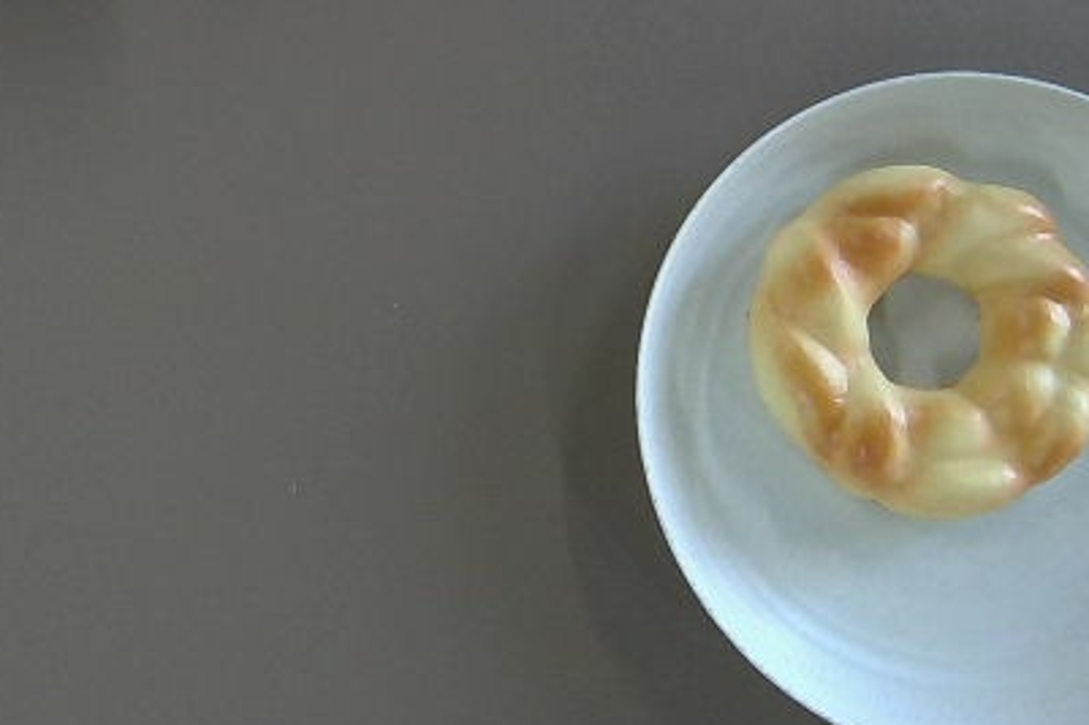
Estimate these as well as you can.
What does the donut measure across (millimeters)? Just the number.

97

